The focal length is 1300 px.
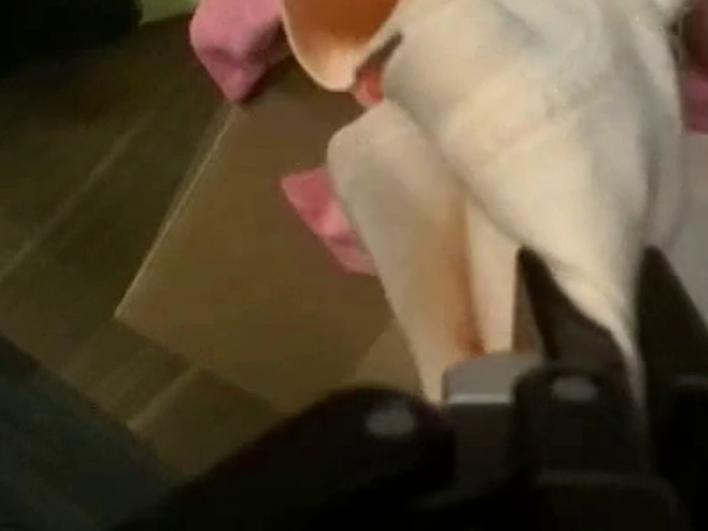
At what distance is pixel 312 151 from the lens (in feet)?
2.27

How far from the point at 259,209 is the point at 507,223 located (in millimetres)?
574

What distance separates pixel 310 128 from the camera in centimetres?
68.6

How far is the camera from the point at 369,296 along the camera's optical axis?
733 millimetres

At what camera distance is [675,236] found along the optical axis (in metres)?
0.15

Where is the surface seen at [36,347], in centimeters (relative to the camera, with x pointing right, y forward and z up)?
(-26.5, 109.7, -6.8)

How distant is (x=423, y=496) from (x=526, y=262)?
4.8 centimetres

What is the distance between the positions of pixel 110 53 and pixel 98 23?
118mm

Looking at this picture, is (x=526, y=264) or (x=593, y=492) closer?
(x=593, y=492)

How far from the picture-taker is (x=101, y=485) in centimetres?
210.5

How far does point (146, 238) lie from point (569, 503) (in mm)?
948

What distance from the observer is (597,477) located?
10.7cm

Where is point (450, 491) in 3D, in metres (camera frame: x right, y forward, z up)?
(0.009, 0.123, -0.021)

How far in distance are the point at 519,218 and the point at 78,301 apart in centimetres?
95.7

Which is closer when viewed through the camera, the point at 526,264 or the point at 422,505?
the point at 422,505

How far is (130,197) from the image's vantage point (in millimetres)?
1016

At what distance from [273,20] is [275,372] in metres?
0.24

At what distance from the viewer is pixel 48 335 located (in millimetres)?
1089

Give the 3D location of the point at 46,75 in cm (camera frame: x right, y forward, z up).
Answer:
(-23.1, 97.1, 14.4)

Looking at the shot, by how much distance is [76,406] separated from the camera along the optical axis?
6.659ft
